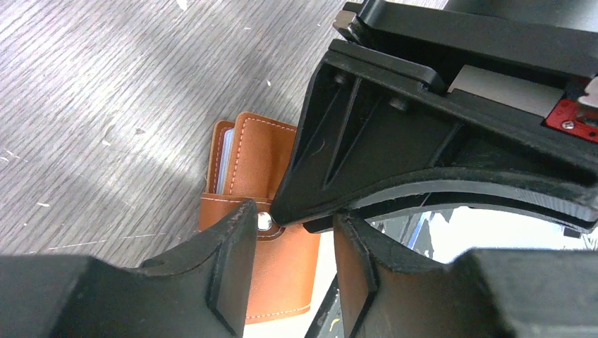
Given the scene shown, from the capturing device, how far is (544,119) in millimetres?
76

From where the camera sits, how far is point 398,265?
6.9 centimetres

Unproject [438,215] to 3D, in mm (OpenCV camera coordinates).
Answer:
(142, 46, 308)

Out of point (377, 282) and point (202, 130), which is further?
point (202, 130)

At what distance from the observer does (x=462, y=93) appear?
90mm

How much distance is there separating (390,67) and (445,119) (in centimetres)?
2.5

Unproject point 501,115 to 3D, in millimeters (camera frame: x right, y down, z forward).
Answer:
(55, -15, 82)

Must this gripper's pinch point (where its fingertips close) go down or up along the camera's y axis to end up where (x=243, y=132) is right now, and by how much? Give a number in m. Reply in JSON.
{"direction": "up", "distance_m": 0.037}

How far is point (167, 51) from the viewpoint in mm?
152

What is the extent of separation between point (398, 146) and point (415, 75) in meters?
0.025

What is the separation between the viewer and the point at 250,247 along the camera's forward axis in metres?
0.122

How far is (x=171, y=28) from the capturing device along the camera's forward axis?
0.152 metres

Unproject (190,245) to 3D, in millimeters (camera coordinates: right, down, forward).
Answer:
(-32, 22, 89)

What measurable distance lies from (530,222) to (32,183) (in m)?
0.614

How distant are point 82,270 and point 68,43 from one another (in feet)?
0.448

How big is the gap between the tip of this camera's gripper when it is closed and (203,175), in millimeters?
54

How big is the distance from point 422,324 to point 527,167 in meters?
0.058

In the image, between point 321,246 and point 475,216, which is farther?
point 475,216

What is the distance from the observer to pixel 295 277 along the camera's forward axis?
169 millimetres

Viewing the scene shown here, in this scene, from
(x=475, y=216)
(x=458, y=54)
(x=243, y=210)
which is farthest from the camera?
(x=475, y=216)

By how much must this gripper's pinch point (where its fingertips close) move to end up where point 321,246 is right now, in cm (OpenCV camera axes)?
(1.8, 3.6, 6.9)

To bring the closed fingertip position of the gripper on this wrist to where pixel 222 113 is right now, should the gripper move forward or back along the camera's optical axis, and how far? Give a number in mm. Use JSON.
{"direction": "forward", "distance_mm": 21}

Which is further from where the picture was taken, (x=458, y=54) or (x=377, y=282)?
(x=458, y=54)

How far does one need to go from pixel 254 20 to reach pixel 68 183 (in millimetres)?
130

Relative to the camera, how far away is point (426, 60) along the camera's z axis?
0.341ft

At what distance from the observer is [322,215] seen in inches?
5.17

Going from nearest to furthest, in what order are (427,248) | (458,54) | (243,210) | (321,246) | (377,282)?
(377,282) → (458,54) → (243,210) → (321,246) → (427,248)
